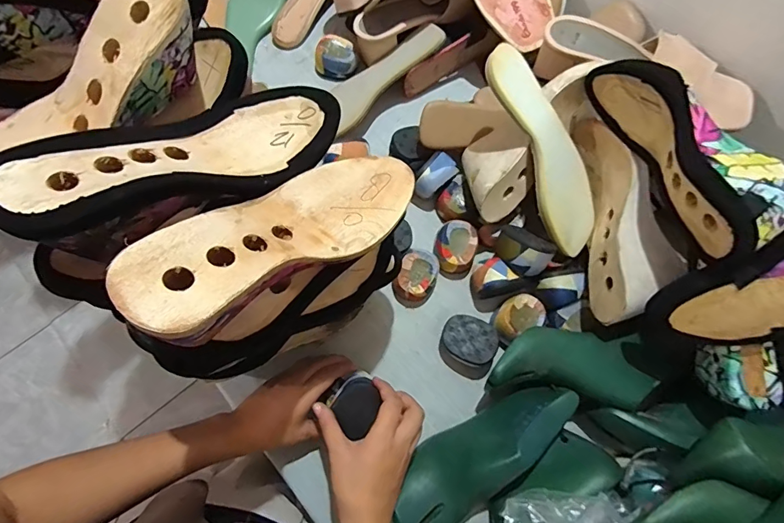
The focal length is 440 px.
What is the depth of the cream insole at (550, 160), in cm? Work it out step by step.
Edges: (503, 42), (584, 247)
Actual size ~ 24.3 cm
Apparent size = sqrt((584 - 503)**2 + (247 - 42)**2) = 220 px
Distance = focal length * actual size / apparent size = 440 * 24.3 / 220 = 48.6 cm
